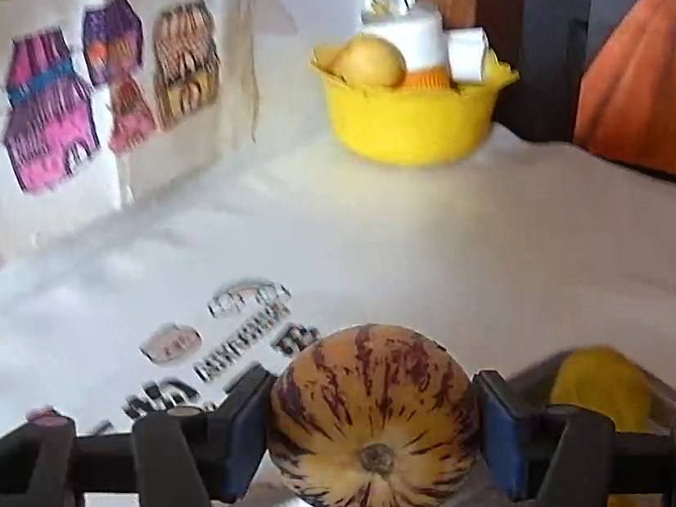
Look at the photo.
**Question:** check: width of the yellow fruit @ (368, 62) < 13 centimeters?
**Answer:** Yes.

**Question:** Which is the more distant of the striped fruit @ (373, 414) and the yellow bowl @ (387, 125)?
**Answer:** The yellow bowl.

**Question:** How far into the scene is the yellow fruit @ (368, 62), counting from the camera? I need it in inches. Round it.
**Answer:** 21 inches.

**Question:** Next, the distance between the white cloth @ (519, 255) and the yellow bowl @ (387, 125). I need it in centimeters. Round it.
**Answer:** 18 centimeters.

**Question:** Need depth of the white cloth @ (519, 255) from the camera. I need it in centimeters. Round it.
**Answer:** 48 centimeters.

